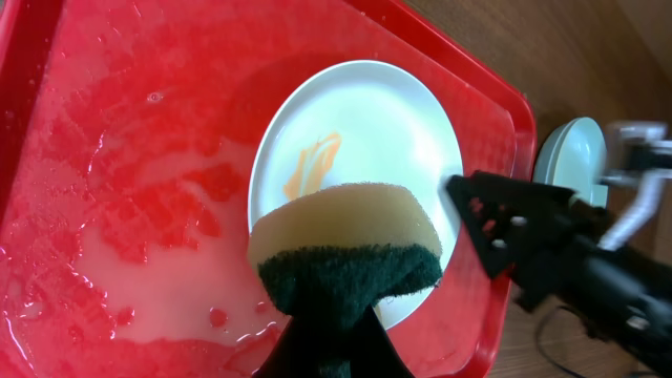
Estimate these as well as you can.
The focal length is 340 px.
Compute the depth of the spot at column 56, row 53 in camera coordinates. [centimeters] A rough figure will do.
15 cm
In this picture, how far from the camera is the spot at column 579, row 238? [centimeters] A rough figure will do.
20 cm
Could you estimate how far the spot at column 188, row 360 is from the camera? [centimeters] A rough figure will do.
19 cm
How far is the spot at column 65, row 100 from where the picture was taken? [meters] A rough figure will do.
0.15 m
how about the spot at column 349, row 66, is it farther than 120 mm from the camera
yep
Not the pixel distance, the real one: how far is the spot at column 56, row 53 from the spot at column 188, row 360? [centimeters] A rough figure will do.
16 cm
